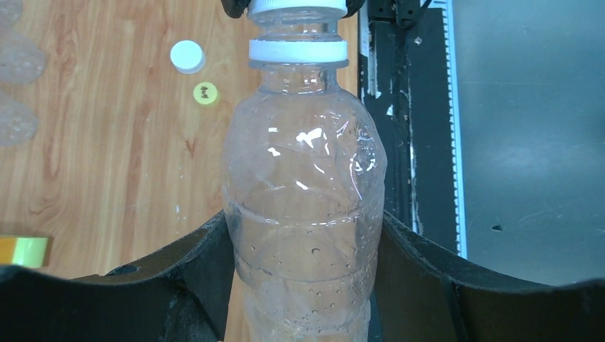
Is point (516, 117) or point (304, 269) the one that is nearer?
point (304, 269)

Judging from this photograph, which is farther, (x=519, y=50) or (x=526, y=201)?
(x=519, y=50)

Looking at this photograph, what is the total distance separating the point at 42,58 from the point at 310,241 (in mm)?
450

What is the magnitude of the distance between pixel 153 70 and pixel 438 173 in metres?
0.378

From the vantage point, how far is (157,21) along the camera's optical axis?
39.1 centimetres

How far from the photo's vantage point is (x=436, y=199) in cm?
38.0

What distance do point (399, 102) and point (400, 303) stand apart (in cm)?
34.0

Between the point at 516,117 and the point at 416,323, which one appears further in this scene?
the point at 516,117

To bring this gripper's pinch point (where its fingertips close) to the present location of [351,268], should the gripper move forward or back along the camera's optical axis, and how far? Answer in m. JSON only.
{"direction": "back", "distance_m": 0.044}

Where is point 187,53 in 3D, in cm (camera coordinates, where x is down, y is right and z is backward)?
(-14.7, -14.7, -37.5)

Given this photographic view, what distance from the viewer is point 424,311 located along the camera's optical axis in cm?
8.0

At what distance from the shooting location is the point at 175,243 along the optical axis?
96 millimetres

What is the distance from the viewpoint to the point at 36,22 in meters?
0.379

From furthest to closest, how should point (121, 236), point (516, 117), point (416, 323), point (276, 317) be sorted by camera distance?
1. point (516, 117)
2. point (121, 236)
3. point (276, 317)
4. point (416, 323)

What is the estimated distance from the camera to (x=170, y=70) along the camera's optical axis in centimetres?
38.2

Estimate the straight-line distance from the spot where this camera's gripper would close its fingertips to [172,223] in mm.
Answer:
261

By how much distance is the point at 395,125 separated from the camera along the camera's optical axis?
393mm

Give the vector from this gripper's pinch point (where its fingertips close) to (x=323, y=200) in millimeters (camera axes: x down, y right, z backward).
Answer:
(-9, 6, 57)

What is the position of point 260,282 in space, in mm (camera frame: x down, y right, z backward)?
(39, -17, -110)

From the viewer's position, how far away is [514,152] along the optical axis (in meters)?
0.397

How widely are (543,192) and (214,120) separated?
0.426m

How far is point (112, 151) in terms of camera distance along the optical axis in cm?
36.2

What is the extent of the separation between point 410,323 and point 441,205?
1.048 feet

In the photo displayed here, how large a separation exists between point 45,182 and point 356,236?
0.405 metres

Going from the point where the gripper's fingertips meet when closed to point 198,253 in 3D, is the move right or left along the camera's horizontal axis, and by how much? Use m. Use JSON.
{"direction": "left", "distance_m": 0.030}

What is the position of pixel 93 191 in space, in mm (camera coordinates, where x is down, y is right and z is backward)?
(20, -248, -354)

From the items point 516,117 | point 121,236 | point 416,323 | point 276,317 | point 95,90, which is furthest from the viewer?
point 516,117
